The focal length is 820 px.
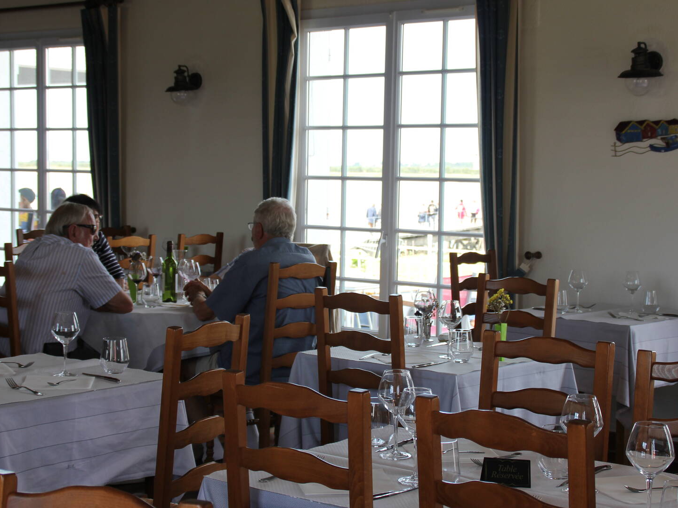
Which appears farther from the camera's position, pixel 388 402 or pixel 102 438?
pixel 102 438

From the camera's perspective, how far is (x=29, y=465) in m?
2.44

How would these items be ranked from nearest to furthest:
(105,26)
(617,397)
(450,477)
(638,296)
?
1. (450,477)
2. (617,397)
3. (638,296)
4. (105,26)

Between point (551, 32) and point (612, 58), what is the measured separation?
436 millimetres

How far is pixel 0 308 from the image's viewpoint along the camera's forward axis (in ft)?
13.6

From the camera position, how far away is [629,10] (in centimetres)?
499

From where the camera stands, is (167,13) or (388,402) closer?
(388,402)

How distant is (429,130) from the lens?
583 centimetres

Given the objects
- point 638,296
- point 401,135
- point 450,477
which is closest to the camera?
point 450,477

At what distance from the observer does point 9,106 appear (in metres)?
7.94

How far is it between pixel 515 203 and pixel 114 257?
2.62 metres

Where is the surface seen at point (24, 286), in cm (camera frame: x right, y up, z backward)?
(-154, -16, -407)

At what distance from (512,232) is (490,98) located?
2.91 feet

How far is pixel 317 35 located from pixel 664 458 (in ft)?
16.8

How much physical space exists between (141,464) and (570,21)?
3904mm

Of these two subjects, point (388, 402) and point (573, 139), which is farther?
point (573, 139)

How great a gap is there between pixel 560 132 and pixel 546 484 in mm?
3661

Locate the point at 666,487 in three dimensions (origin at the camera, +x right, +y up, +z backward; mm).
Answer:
(620, -441, -1543)

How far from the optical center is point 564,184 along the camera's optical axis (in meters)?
5.27

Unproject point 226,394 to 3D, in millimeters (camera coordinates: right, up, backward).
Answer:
(-256, -322, -1887)

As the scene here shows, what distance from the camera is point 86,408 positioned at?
2.58m

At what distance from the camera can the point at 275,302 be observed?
392cm

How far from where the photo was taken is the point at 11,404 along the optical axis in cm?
245
